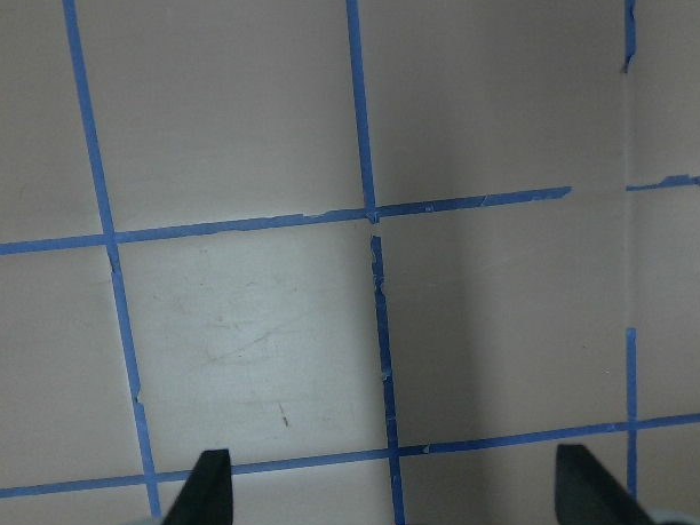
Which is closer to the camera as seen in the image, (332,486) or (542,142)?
(542,142)

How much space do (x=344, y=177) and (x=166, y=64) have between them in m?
0.184

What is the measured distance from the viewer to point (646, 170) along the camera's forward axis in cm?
49.4

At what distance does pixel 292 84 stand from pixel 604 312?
365 millimetres

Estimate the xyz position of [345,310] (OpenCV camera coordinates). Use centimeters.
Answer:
(-0.4, 4.6, 50.4)

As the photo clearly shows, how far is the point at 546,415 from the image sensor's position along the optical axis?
0.528m

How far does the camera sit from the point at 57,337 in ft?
1.634

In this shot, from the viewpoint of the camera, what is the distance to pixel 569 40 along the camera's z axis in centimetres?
47.4

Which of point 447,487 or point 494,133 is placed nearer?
point 494,133

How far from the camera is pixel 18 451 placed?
51.4cm

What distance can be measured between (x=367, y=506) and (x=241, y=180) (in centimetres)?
34.7

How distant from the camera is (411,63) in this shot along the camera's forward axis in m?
0.472

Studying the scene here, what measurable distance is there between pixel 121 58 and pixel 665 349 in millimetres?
576

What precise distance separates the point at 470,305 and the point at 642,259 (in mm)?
169

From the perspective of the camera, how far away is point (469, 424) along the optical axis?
527mm

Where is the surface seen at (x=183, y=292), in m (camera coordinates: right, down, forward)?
(-0.156, 0.028, 0.496)

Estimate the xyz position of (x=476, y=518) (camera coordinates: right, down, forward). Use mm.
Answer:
(130, 264, 543)

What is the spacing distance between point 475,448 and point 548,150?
11.75 inches

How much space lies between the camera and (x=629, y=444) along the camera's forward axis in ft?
1.758

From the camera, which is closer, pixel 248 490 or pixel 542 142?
pixel 542 142

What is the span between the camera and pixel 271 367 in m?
0.510
